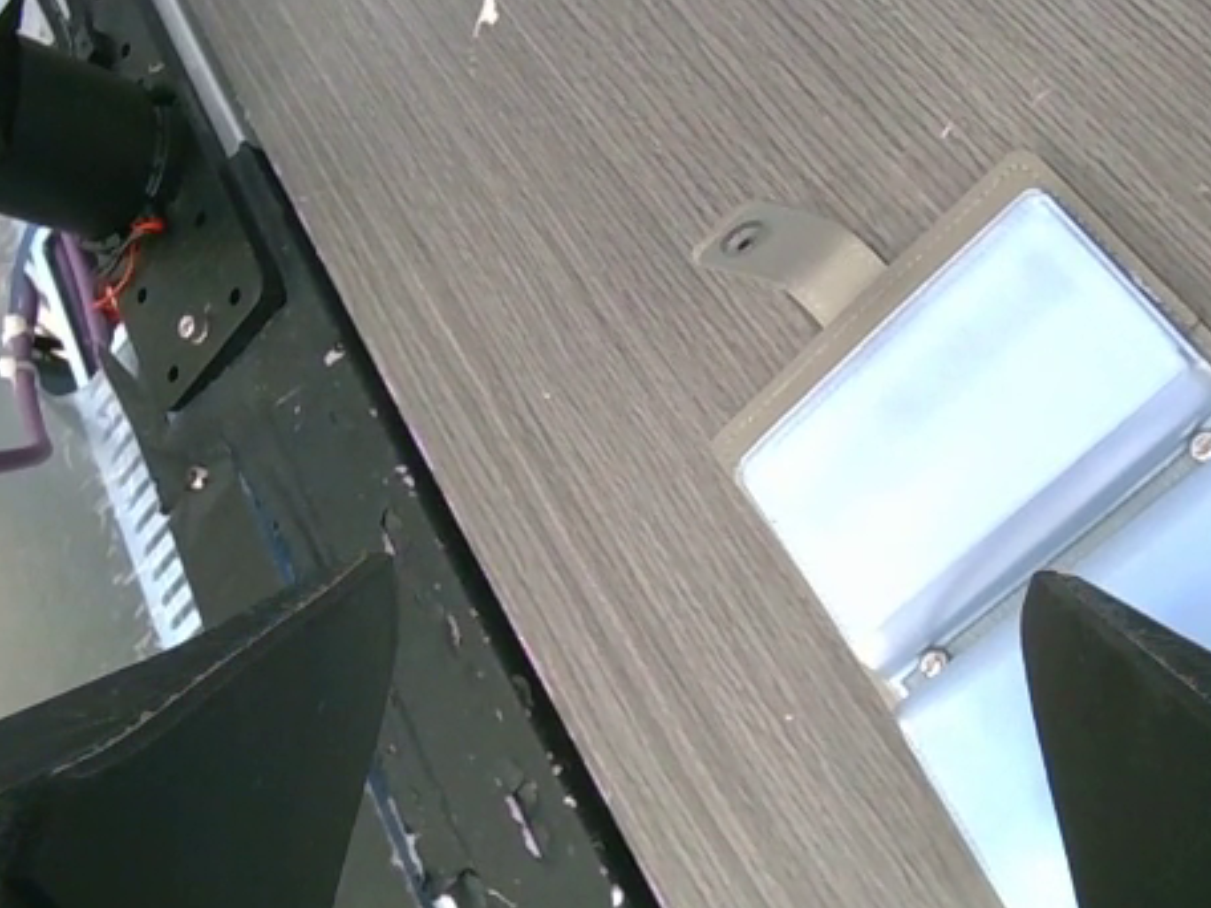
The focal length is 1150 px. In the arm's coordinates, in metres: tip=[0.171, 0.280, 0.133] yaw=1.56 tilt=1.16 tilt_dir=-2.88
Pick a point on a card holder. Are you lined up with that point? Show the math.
Card holder: at (1076, 484)
Spot straight below the gripper: (976, 630)
Offset right in the image ≈ 0.023 m
Offset up in the image ≈ 0.028 m
Image right, in the arm's axes = (cos(yaw), sin(yaw)) = (cos(1.56), sin(1.56)) = (0.011, 1.000)
Image up, in the arm's axes = (-sin(yaw), cos(yaw)) = (-1.000, 0.011)
Move = offset right × image right + offset up × image up = 0.023 × (0.011, 1.000) + 0.028 × (-1.000, 0.011) = (-0.028, 0.023) m
Goal = tip + move = (0.171, 0.280) + (-0.028, 0.023) = (0.143, 0.303) m
Length of the move = √((-0.028)² + 0.023²) = 0.036 m
Lined up (within 0.02 m)? 0.036 ≥ 0.02, so no
